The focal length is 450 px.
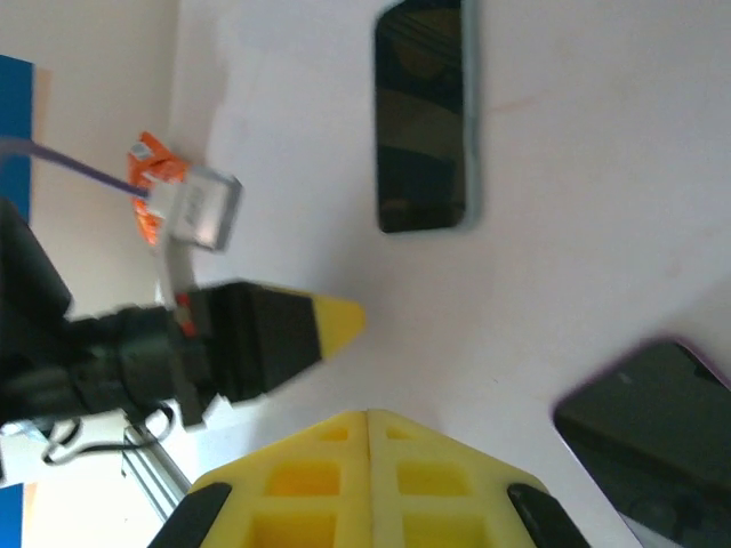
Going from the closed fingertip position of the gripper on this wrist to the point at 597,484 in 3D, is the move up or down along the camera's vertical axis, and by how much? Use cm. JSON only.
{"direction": "down", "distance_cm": 6.2}

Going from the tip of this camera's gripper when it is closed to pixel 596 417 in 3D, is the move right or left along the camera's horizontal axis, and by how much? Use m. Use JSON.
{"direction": "right", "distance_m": 0.105}

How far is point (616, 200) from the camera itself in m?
0.204

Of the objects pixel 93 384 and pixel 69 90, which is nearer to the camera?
pixel 93 384

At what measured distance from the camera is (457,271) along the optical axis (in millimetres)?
264

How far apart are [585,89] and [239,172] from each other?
320 millimetres

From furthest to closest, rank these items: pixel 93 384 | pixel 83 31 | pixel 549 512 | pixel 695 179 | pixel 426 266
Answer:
1. pixel 83 31
2. pixel 426 266
3. pixel 93 384
4. pixel 695 179
5. pixel 549 512

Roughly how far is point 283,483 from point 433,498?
2.6cm

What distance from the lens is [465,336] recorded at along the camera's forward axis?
26.0cm

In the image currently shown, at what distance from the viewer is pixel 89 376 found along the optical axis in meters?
0.226

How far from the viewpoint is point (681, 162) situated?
18.6 centimetres

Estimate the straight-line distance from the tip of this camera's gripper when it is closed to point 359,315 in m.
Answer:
0.169

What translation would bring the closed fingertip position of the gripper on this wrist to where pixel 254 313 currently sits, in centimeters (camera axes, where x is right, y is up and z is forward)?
(-5.8, 1.3, 14.0)

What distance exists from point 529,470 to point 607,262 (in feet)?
0.377

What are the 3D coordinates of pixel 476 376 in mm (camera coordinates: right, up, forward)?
(65, -58, 256)

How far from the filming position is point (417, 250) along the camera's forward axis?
0.935ft

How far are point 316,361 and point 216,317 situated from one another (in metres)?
0.057

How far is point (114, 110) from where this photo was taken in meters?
0.579

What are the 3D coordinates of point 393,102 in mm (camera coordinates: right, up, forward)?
(19, 109, 284)

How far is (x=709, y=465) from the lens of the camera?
0.568ft

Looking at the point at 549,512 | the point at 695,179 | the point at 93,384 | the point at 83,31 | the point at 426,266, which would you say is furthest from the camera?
the point at 83,31

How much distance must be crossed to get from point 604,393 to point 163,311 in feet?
0.730

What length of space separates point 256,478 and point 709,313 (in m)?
0.194

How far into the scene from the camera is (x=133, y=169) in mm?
493

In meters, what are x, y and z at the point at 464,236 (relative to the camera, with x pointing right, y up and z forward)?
(0.059, 0.022, 0.260)

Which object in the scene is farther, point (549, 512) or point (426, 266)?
point (426, 266)

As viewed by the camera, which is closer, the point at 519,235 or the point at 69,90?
the point at 519,235
